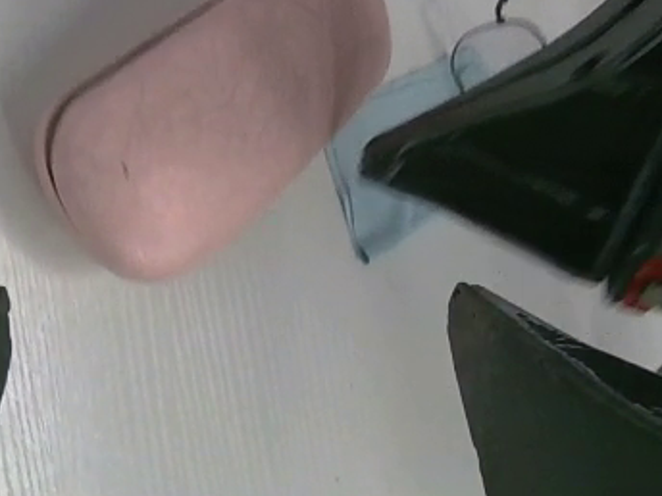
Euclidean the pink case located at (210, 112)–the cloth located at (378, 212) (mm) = 134
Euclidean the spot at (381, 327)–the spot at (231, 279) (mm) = 93
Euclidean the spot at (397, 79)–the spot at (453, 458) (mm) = 188
